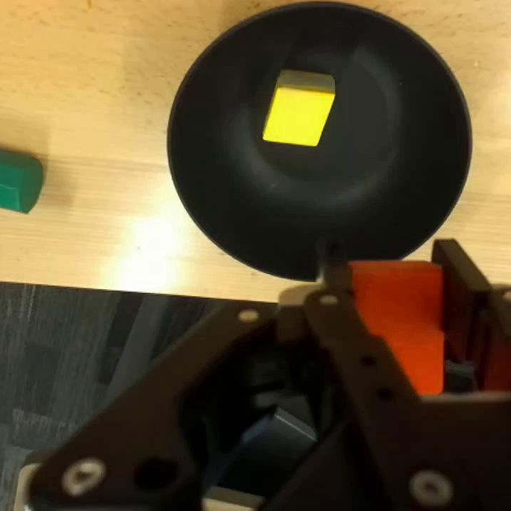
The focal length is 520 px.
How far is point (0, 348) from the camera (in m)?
1.755
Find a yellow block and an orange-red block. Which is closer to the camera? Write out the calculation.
Yellow block: pixel (299, 117), depth ≈ 30.1 cm
Orange-red block: pixel (400, 313), depth ≈ 14.7 cm
Compare the depths: 14.7 < 30.1
Closer: orange-red block
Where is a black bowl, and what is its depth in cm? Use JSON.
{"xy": [223, 206], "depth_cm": 33.9}
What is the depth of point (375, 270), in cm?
14.8
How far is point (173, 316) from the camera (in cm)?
163.5
